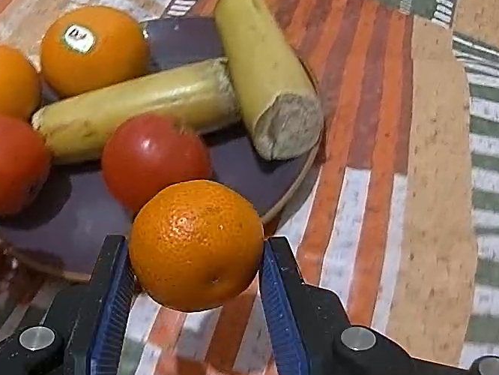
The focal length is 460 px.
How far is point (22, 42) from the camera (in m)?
0.35
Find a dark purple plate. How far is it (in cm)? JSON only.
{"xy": [57, 236], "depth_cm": 21.3}
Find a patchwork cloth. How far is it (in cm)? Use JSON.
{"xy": [482, 205], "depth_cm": 18.8}
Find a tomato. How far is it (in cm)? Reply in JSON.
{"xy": [149, 154], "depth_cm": 19.4}
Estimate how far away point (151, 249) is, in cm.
10.8
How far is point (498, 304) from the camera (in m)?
0.15
